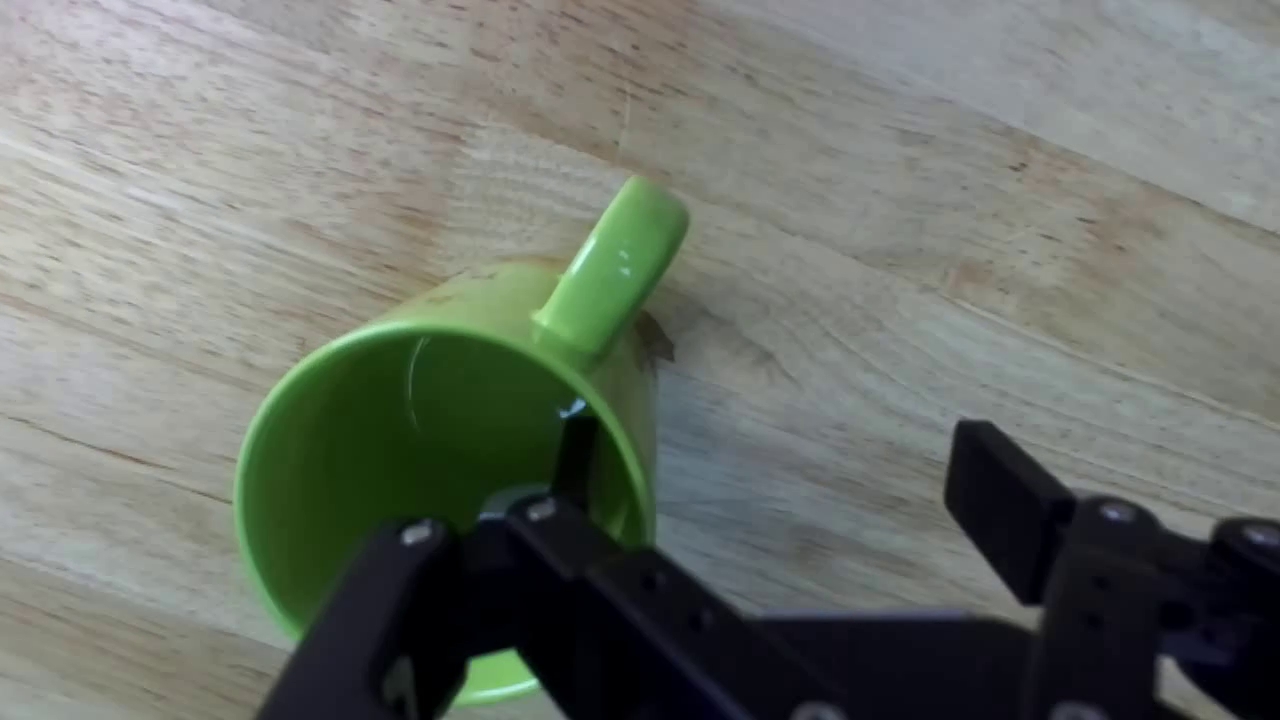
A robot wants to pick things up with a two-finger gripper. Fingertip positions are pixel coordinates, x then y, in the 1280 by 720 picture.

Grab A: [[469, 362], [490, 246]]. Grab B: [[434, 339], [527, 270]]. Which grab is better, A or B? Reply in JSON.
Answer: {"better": "A", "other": "too_narrow"}

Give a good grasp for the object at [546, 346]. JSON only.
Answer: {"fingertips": [[301, 309], [655, 360]]}

